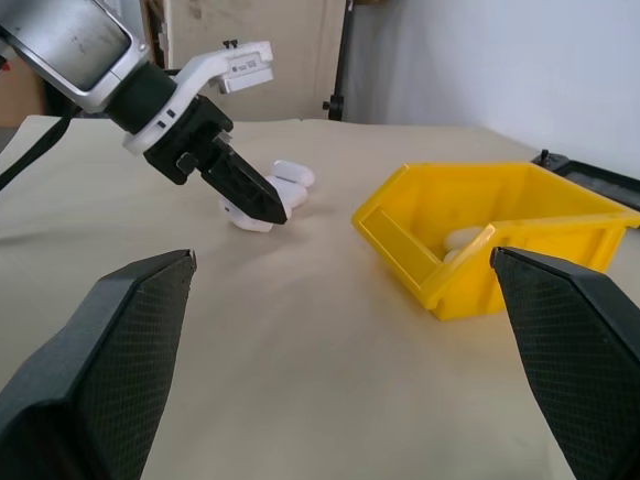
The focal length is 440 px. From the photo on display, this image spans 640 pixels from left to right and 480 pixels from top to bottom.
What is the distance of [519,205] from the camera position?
1.369 feet

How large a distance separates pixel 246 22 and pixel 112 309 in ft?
3.635

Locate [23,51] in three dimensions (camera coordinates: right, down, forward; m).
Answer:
(-0.165, -0.105, 0.239)

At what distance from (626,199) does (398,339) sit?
1.471ft

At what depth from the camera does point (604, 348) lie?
6.5 cm

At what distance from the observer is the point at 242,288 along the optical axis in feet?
1.025

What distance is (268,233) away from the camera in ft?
1.287

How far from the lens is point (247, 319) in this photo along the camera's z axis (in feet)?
0.927

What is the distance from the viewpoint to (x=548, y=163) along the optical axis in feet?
1.988

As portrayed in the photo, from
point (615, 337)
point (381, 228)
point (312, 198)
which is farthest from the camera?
point (312, 198)

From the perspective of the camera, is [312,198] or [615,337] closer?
[615,337]

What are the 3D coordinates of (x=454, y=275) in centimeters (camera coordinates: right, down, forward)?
(8.5, 2.3, 27.4)

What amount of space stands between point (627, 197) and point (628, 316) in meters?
0.605

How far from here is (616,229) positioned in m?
0.305

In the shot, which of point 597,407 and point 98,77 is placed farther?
point 98,77

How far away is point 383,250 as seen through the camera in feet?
1.089

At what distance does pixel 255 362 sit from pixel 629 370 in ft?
0.697

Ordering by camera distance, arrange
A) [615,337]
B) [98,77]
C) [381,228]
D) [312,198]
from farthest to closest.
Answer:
[312,198] → [381,228] → [98,77] → [615,337]

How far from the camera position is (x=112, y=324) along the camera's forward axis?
0.065 meters

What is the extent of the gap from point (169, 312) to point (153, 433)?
22 mm

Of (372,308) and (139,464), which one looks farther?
(372,308)

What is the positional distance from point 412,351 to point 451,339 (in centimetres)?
3.2

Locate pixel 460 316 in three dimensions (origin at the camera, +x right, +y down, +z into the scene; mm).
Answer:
(98, 53, 302)
